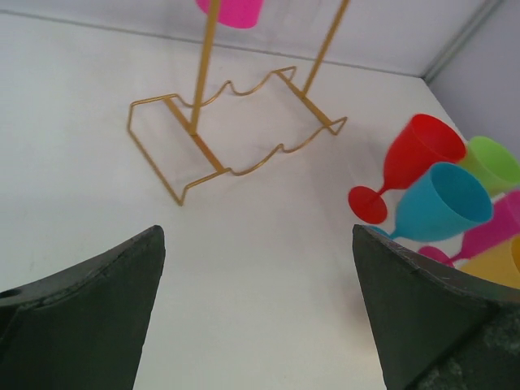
Operator: Which side of the yellow cup would I tap, right or left as seen in the image, to move it farther from the red disc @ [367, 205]?
Robot: left
Operator: To move the view from the red disc over to the yellow cup, should the camera pan left or right?
Robot: right
Operator: In pixel coordinates where y counts downward from the top row, which of the yellow cup or the red disc has the larger y value?
Robot: the yellow cup
Operator: To focus on the yellow cup instead of the red disc, should a photographer set the lens farther or nearer?
Robot: nearer
